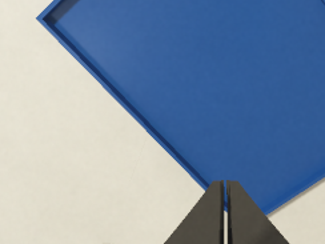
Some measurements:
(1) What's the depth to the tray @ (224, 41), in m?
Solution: 0.269 m
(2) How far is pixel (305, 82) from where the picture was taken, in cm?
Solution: 27.0 cm
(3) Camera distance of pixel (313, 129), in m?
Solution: 0.285 m
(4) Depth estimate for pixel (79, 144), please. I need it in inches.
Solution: 13.2 in
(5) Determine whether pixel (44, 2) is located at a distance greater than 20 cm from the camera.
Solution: yes
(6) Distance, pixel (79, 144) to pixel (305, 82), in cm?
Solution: 20.9 cm
